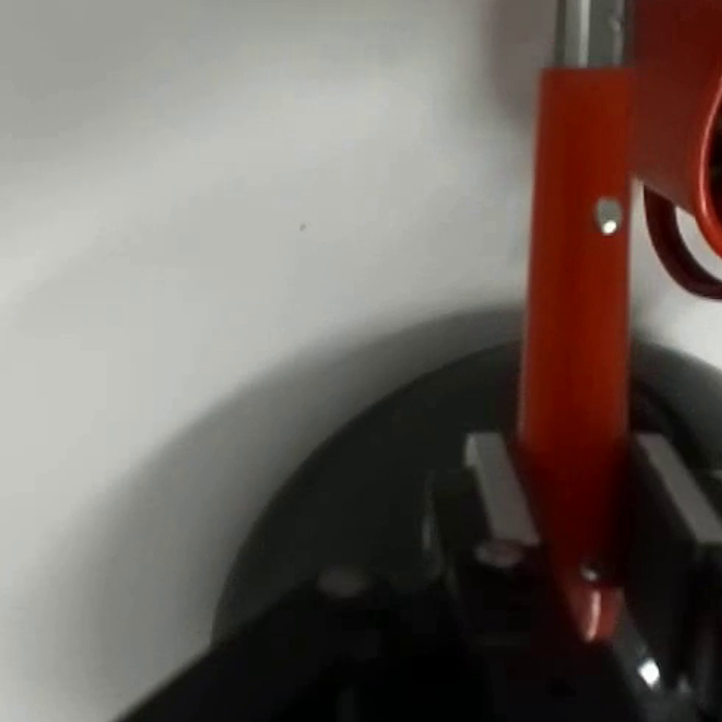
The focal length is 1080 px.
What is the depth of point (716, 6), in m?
0.266
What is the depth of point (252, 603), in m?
0.358
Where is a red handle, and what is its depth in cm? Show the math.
Location: (572, 420)
Endpoints: (524, 351), (628, 354)
Apparent size = √((628 − 524)² + (354 − 351)²) = 104 px
True size ≈ 1.5 cm
Depth = focal length × true size ÷ apparent size = 1080 × 1.5 ÷ 104 = 15.6 cm
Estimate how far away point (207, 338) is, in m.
0.338
